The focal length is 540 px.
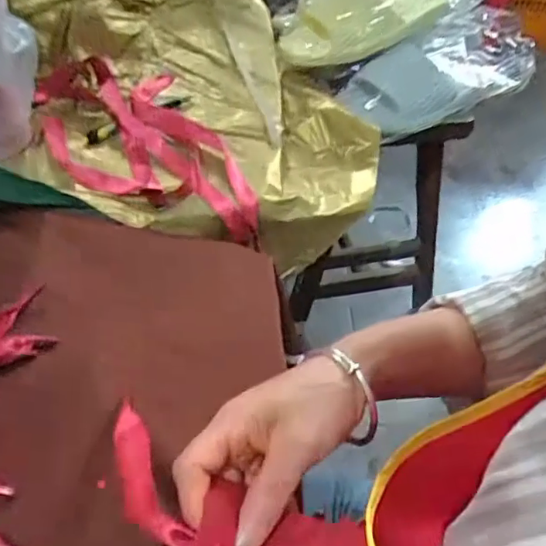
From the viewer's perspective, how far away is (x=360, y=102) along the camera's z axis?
0.681m

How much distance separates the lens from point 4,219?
458mm

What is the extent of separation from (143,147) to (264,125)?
0.462ft

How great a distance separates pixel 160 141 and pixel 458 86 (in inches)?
17.00

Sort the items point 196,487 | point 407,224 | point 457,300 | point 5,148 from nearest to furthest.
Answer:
point 196,487, point 457,300, point 5,148, point 407,224

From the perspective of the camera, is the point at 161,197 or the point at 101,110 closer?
the point at 161,197

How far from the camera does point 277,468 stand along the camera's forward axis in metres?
0.266

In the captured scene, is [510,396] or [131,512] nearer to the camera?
[510,396]

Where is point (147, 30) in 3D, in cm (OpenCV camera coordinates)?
(-15.3, -29.5, 65.6)

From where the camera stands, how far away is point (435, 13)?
2.438 feet

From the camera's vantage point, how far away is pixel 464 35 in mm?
786

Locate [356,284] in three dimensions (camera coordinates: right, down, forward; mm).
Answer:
(155, 22, 999)

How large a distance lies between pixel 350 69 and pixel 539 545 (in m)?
0.656

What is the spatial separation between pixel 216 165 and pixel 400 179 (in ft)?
2.603

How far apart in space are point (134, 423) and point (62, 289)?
0.640ft

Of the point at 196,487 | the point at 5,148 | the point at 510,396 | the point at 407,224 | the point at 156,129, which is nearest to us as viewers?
the point at 510,396

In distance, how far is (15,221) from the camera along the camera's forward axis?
459 mm

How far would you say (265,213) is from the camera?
0.540m

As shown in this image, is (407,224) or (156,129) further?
(407,224)

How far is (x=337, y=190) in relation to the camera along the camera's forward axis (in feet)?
2.032

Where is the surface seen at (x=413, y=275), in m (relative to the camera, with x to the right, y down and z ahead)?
(0.265, 0.005, 1.020)

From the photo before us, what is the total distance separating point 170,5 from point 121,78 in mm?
194

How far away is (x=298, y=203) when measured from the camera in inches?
22.29
